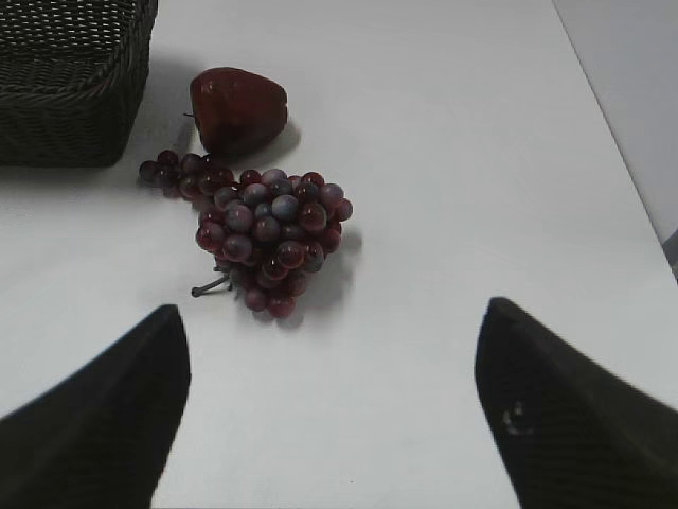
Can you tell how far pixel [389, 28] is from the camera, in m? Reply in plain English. From the lens, pixel [389, 28] is about 0.625 metres away.
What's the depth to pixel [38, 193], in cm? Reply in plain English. The estimated depth of pixel [38, 193] from the camera is 47.0 centimetres.
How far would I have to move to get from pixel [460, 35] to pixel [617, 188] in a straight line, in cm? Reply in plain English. The straight-line distance between pixel [460, 35] and pixel [617, 188] is 26.9 centimetres.
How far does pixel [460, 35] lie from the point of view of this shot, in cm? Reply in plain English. In this image, the depth of pixel [460, 35] is roughly 61.6 centimetres.
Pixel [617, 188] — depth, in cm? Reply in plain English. The camera is separated from pixel [617, 188] by 46.0 centimetres.
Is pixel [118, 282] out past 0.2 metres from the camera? Yes
